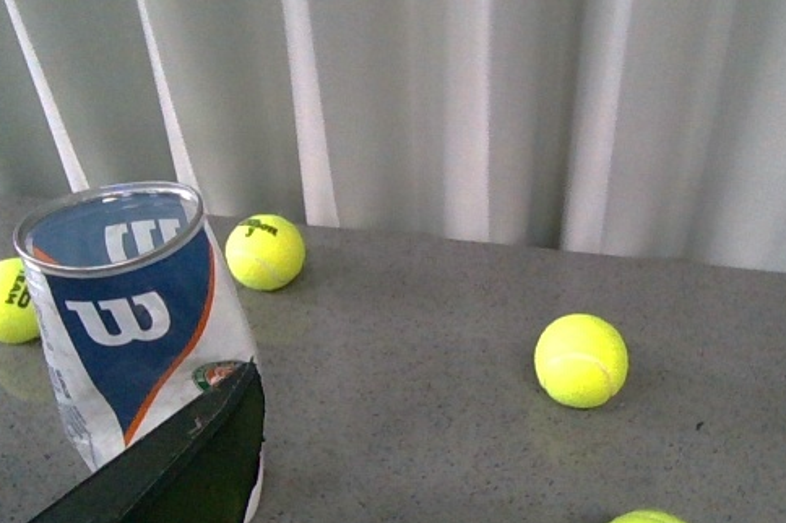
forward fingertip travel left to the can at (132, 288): 14.4 centimeters
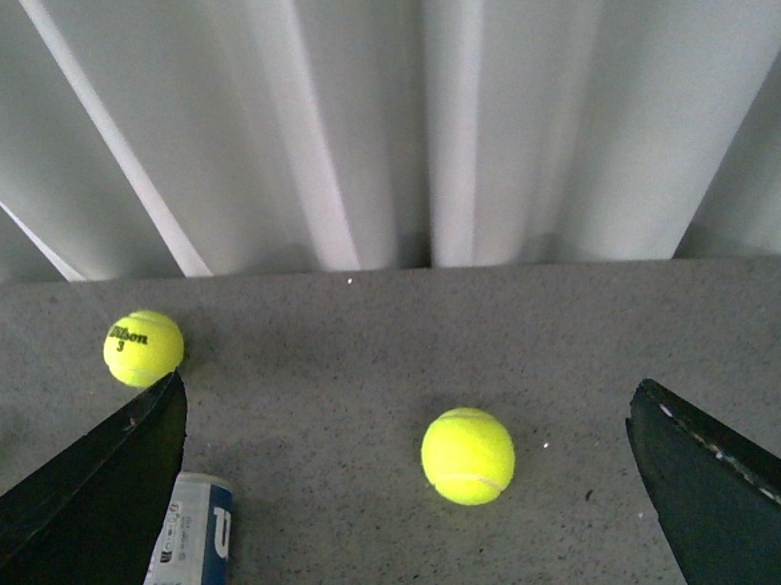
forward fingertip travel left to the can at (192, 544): 13.8 centimeters
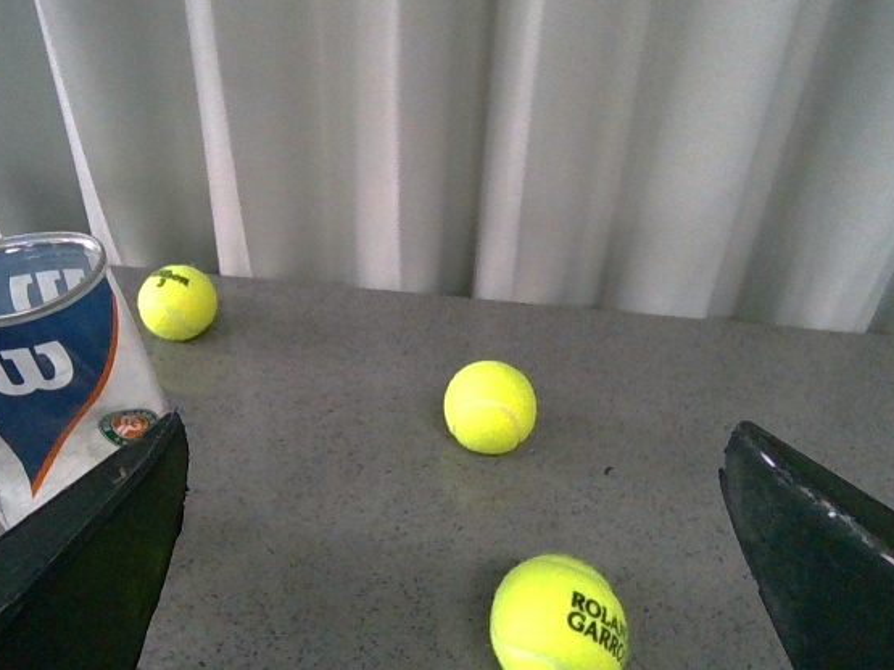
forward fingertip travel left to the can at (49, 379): 14.4 centimeters
